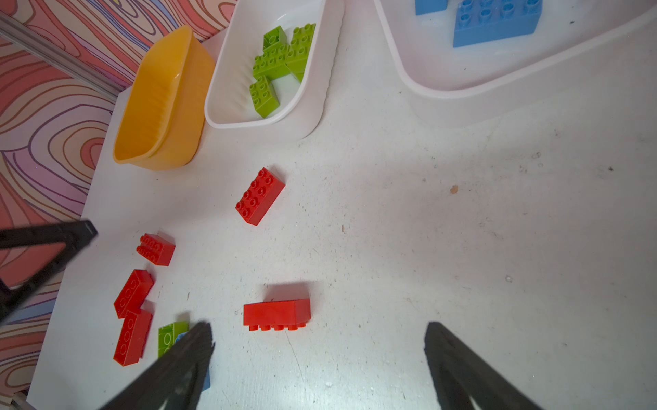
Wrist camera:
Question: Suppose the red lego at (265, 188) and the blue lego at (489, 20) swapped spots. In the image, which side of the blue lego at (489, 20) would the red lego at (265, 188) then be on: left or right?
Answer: right

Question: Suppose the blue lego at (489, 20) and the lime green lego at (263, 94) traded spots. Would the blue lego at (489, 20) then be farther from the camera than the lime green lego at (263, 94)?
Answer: yes

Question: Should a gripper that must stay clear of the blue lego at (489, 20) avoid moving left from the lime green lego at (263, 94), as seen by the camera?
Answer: no

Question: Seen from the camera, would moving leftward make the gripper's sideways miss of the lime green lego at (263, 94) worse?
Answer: no

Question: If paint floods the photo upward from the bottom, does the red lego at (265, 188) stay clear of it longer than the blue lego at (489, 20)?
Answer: no

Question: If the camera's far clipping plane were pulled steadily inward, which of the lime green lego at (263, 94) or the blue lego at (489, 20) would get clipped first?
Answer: the lime green lego

